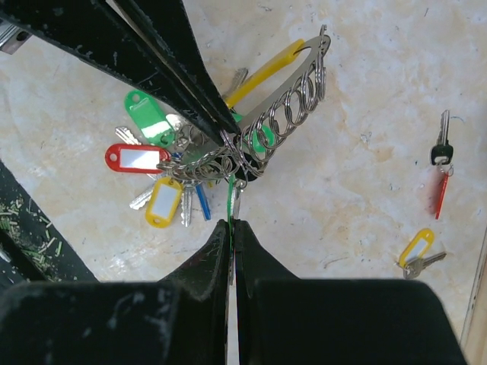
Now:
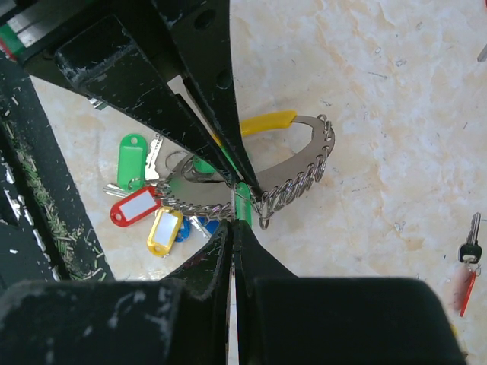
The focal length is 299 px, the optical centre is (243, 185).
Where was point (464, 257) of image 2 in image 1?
[436, 159]
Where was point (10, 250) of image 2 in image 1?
out of view
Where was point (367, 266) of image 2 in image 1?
[337, 185]
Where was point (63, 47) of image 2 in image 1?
moved
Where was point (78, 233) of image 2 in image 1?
[19, 205]
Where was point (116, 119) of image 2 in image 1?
[20, 64]
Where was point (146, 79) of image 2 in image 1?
moved
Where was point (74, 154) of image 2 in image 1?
out of view
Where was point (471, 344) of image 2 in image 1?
[448, 245]
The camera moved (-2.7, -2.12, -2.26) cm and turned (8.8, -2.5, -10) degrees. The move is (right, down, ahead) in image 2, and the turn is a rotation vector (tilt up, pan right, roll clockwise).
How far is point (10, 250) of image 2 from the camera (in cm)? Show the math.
Same point in image 1: out of view, so can't triangulate
Depth by eye: about 24.5 cm
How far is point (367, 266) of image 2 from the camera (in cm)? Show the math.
Same point in image 1: (337, 185)
Lens distortion: small
With the camera's turn undone = (337, 185) rotated by (-8.8, 2.5, 10) degrees = (348, 250)
Disparity in x = 348 - 367 = -19 px
Pixels from centre = 348 - 243 = 105 px
Depth = (focal length * move right - pixels from centre * move ahead) / disparity = (299 * (-2.7) - 105 * (-2.26)) / (-19) = (-807.3 - (-237.3)) / (-19) = -570 / (-19) = 30.0 cm
